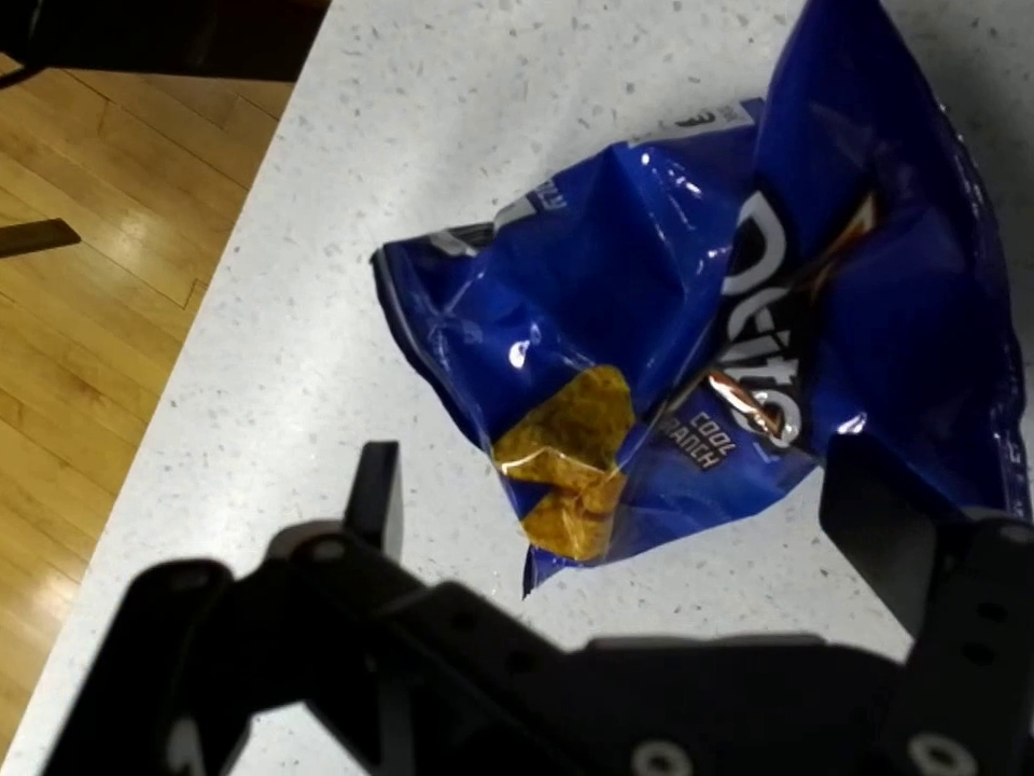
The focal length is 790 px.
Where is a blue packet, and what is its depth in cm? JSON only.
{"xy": [728, 300], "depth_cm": 16.1}
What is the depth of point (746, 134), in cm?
18.3
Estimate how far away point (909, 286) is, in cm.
16.3
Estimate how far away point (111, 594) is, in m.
0.32
